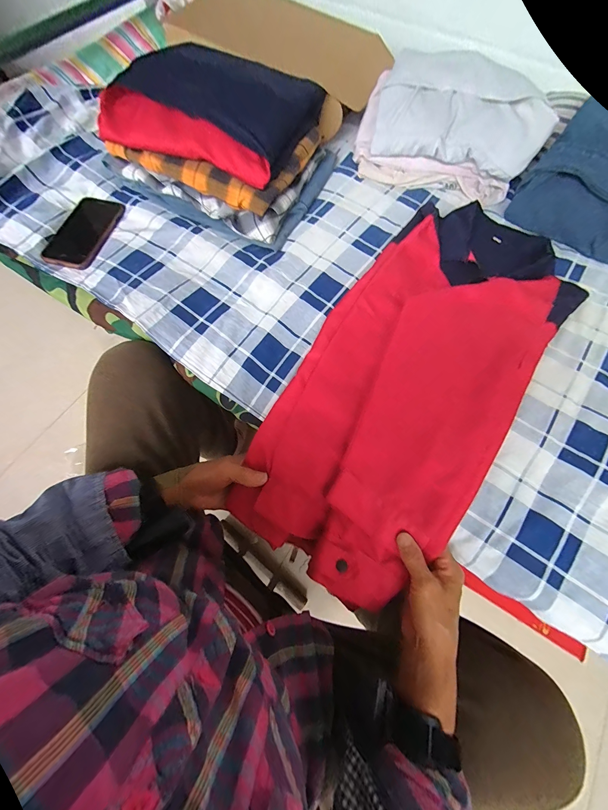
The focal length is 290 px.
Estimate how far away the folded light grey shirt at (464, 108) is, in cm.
52.7
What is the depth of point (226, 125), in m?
0.464
